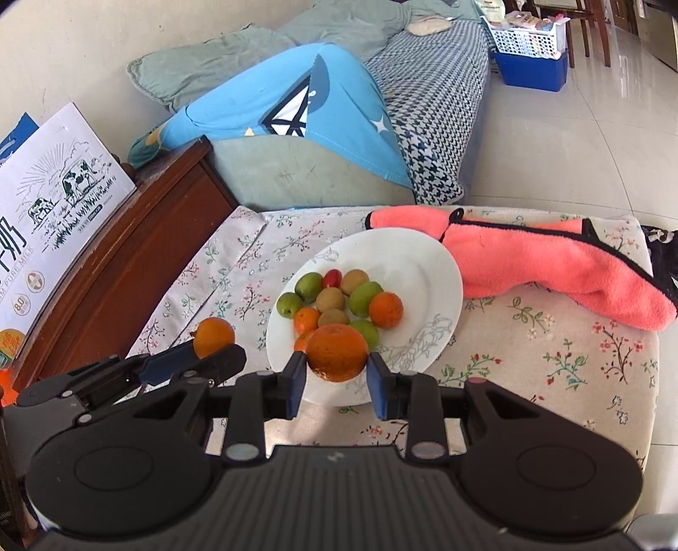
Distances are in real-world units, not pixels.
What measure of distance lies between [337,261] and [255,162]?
0.235 meters

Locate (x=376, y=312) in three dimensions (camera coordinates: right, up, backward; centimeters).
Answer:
(3.6, -2.4, -27.0)

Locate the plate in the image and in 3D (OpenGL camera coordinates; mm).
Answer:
(427, 271), at (90, 14, -297)

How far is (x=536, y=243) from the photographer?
222 millimetres

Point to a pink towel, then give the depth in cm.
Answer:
(551, 263), 21.3 cm

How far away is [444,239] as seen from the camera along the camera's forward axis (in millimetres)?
302

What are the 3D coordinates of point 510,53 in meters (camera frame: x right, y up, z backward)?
(0.891, 1.170, -1.081)

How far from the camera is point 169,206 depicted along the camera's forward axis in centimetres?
44.4

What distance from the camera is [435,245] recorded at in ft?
0.998

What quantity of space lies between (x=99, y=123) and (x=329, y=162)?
67.5cm

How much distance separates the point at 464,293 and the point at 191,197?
0.442 metres

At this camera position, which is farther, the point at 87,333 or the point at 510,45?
the point at 510,45

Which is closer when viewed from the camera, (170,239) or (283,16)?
(170,239)

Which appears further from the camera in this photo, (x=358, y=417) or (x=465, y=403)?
(x=358, y=417)

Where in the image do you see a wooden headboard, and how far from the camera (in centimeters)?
(139,254), 40.9 centimeters

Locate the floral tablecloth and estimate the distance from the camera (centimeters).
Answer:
[551, 348], 21.1 centimeters

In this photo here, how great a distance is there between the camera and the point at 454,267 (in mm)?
276

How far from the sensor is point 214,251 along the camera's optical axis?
481 millimetres

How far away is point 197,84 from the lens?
0.618m

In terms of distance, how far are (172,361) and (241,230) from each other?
0.360 m

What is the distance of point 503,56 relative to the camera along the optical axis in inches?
44.13

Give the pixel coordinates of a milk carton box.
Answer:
[55,199]
